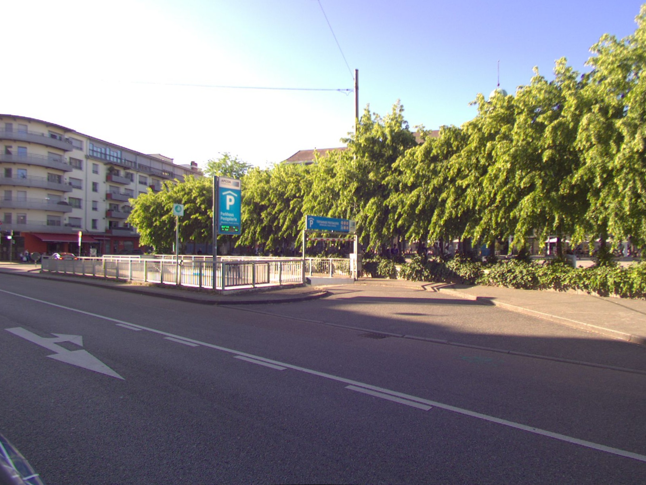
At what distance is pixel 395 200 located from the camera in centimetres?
1755

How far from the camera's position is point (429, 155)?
56.8 feet

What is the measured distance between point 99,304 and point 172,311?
3.00 m

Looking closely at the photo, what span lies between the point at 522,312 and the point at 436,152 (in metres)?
8.00

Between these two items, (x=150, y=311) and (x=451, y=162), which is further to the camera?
(x=451, y=162)

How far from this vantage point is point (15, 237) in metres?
50.5

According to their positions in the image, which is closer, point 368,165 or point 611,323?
point 611,323

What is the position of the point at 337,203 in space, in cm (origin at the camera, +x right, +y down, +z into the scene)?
(78, -212, 2220)

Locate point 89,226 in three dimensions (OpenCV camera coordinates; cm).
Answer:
(-3551, -241, 6089)

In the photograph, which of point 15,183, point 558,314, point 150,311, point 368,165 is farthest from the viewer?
point 15,183

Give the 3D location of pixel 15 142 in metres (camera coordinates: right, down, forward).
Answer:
(-38.97, -12.34, 50.46)

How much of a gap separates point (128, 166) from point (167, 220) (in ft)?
138

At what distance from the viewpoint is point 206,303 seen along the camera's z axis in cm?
1222

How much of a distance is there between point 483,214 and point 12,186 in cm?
5732

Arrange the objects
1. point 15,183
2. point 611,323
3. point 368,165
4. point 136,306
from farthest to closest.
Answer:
1. point 15,183
2. point 368,165
3. point 136,306
4. point 611,323

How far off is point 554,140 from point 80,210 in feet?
209

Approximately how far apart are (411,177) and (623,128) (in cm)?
788

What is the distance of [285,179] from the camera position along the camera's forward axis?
27573 millimetres

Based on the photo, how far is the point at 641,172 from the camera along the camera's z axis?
10.6 metres

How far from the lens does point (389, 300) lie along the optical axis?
1255cm

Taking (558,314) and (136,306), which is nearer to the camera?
(558,314)

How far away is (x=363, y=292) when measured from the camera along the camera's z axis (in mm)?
15401

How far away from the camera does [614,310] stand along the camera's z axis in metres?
9.85
